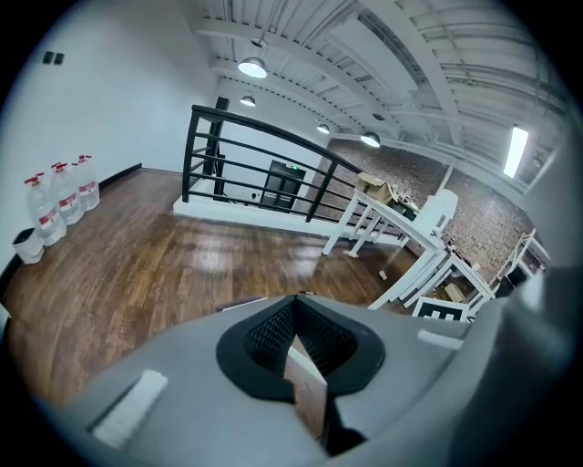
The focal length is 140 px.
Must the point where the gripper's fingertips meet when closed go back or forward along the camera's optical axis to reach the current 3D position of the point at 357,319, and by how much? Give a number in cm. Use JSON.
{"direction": "back", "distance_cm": 4.2}

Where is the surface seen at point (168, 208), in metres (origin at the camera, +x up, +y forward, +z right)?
(0.210, 1.111, -1.263)

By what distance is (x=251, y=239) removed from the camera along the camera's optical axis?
1.251m

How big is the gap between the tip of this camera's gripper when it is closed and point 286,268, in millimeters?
1028

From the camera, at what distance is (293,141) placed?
115.2 cm

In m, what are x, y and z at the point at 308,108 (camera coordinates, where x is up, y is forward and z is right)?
(5.216, 4.773, 0.693)

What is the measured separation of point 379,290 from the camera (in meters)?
1.254

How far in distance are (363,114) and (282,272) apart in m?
5.247

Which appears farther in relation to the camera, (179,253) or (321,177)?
(321,177)

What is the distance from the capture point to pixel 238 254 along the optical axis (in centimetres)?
103.1

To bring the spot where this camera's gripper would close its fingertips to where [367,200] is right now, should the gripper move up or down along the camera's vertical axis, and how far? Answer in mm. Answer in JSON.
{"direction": "up", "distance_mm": 288}

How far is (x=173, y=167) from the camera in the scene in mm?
2804

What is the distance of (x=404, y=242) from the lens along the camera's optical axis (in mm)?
2908

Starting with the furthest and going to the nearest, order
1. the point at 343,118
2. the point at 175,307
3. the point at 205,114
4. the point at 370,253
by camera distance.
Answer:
1. the point at 343,118
2. the point at 370,253
3. the point at 205,114
4. the point at 175,307

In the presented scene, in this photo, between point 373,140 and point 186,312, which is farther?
point 373,140

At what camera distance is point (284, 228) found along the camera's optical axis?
1642 mm

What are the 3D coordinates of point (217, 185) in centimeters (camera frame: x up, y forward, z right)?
(120.4, 344.2, -207.3)

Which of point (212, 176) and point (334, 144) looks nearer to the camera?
point (212, 176)

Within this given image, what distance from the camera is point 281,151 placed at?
552.5 cm

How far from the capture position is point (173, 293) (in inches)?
22.95

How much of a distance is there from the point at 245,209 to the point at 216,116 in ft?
3.151

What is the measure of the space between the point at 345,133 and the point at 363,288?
6.421 metres

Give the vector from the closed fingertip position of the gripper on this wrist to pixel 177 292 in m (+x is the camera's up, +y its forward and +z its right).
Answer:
(-0.303, 0.489, -0.654)

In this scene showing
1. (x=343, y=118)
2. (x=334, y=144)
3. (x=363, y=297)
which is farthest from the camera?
(x=334, y=144)

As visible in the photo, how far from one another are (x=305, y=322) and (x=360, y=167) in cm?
561.5

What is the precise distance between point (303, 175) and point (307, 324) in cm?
760.3

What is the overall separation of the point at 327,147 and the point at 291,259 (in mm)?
7023
